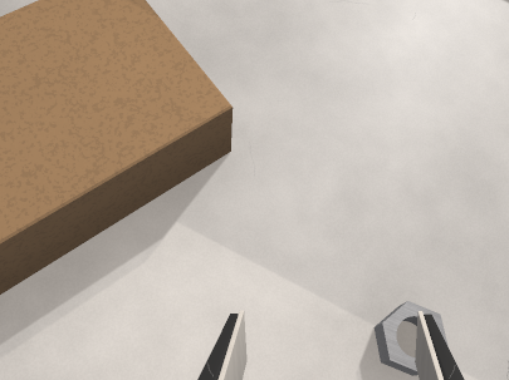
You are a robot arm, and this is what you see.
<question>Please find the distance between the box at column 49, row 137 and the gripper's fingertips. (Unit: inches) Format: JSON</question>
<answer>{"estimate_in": 5}</answer>
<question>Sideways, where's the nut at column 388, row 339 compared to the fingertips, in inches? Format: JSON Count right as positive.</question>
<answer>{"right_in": 1}</answer>
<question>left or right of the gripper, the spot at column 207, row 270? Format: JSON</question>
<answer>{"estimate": "left"}</answer>
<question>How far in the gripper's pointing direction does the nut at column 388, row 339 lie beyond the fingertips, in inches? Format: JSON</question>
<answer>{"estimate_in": 2}</answer>
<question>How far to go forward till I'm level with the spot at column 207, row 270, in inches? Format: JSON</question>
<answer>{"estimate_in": 3}</answer>
